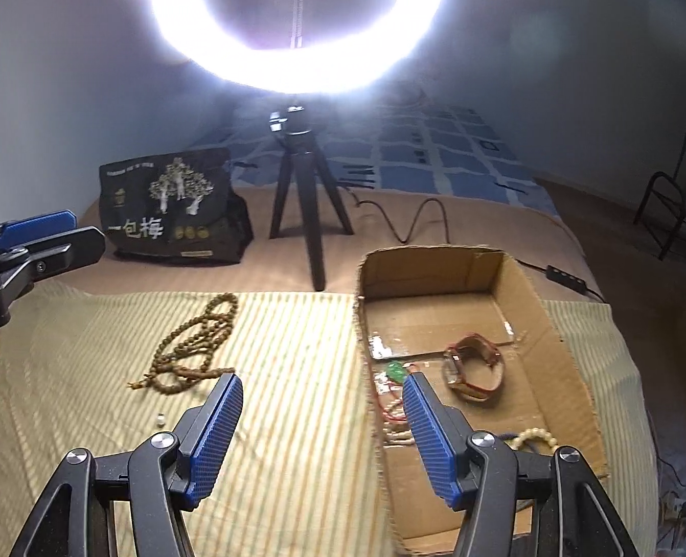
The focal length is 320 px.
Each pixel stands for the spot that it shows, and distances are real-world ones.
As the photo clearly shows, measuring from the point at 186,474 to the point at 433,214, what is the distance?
48.1cm

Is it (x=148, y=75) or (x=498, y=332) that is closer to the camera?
(x=498, y=332)

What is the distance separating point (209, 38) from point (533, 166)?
173.1 centimetres

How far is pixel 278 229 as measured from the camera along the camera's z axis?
438mm

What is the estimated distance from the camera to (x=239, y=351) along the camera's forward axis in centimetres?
29.3

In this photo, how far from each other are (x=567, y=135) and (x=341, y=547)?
1.89 meters

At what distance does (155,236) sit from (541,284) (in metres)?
0.52

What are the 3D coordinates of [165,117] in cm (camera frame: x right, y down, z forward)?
(-50.9, -48.4, 72.9)

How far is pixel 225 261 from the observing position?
1.318ft

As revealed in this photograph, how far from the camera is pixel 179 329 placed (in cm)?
30.8

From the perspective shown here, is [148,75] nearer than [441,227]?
No

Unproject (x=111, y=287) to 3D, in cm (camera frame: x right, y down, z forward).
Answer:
(-32.9, 0.9, 36.1)

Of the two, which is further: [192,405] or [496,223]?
[496,223]

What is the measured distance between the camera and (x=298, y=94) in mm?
276

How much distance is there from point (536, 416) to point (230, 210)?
0.40 m

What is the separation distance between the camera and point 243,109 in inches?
38.82

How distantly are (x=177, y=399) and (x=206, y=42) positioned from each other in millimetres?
340

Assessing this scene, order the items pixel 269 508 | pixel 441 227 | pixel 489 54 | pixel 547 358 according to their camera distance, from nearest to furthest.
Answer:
1. pixel 269 508
2. pixel 547 358
3. pixel 441 227
4. pixel 489 54

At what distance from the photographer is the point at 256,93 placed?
0.94 meters

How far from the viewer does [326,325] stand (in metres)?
0.32

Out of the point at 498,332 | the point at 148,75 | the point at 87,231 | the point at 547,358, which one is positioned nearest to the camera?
the point at 87,231

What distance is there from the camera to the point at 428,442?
83 mm

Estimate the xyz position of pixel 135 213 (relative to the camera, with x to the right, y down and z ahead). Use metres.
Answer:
(-0.286, -0.095, 0.362)
